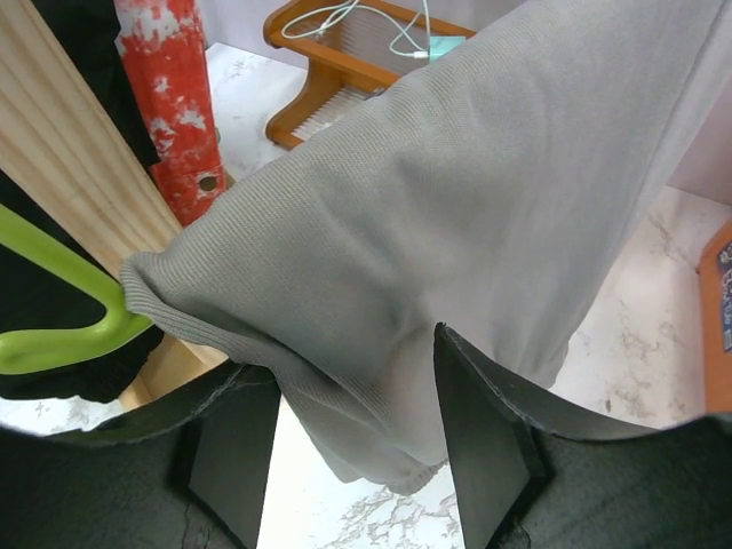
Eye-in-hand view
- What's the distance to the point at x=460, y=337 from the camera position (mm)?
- 133mm.
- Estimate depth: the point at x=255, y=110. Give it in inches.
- 29.4in.
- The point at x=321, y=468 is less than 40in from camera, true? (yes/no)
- Yes.
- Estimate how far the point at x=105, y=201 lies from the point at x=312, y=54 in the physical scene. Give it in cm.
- 41.1cm.
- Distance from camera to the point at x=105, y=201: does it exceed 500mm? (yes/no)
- No.
